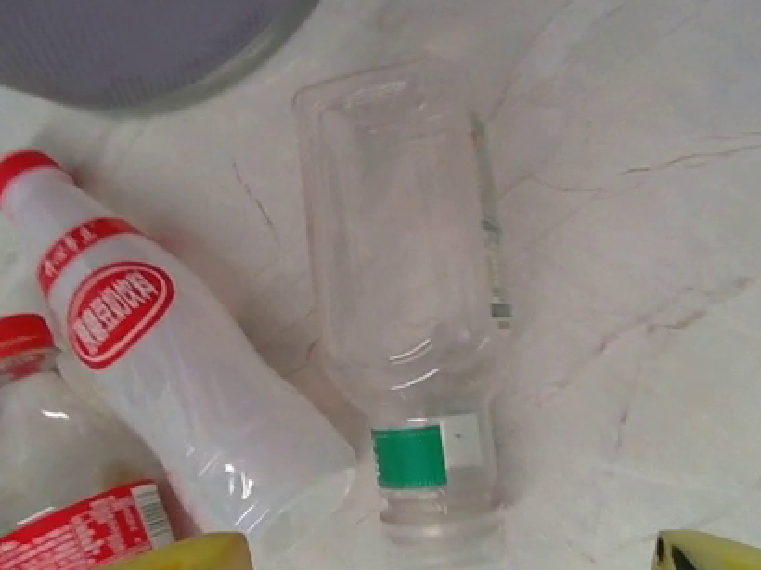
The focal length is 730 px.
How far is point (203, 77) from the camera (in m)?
0.29
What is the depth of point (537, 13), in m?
0.27
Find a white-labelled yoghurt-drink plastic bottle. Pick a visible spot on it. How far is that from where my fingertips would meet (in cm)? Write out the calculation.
Where the fingertips would meet: at (450, 569), depth ~ 9.3 cm
White-labelled yoghurt-drink plastic bottle: at (258, 466), depth ~ 23.7 cm
Forward = object depth - fingertip depth = 23.7 - 9.3 = 14.4 cm
Right of the fingertips ~ -6.0 cm
Down from the fingertips ~ 2.1 cm
Straight-line distance = sqrt(forward**2 + right**2 + down**2) = sqrt(14.4**2 + (-6.0)**2 + 2.1**2) = 15.7 cm
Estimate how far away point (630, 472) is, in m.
0.25
